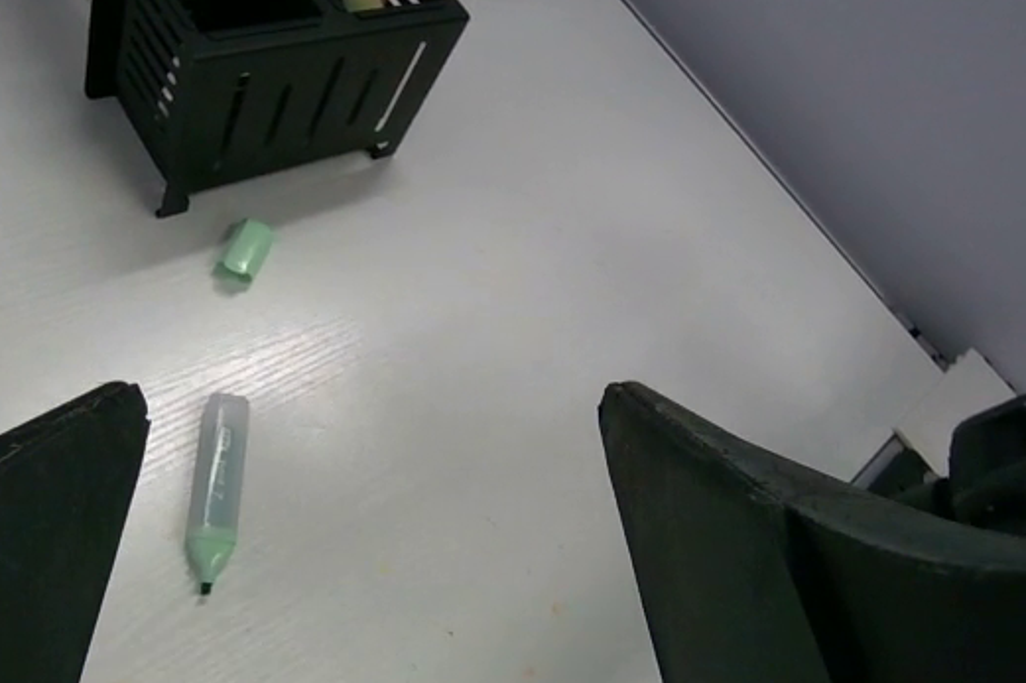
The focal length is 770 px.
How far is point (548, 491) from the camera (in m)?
0.475
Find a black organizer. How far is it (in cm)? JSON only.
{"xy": [231, 54], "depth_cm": 37.6}
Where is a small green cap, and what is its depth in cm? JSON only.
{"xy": [249, 247], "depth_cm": 46.1}
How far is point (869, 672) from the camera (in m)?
0.066
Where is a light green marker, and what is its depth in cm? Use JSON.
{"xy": [227, 414], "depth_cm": 41.7}
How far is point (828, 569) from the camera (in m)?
0.072
